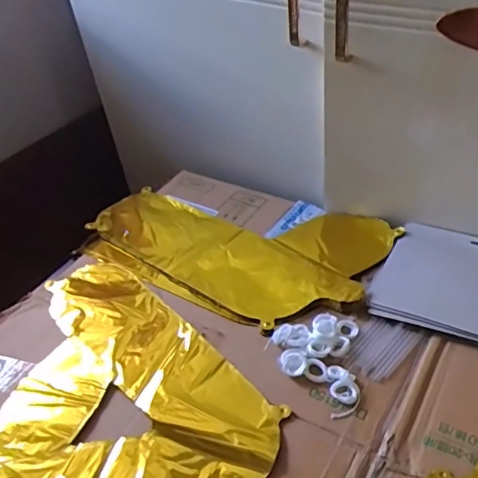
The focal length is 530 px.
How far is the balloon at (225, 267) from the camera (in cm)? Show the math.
Opposite edges: (87, 223), (383, 259)
Physical size ≈ 40.3 cm
Size in pixels = √((383 - 87)² + (259 - 223)²) = 298 px
Depth = focal length · physical size / size in pixels = 530 · 40.3 / 298 = 71.7 cm
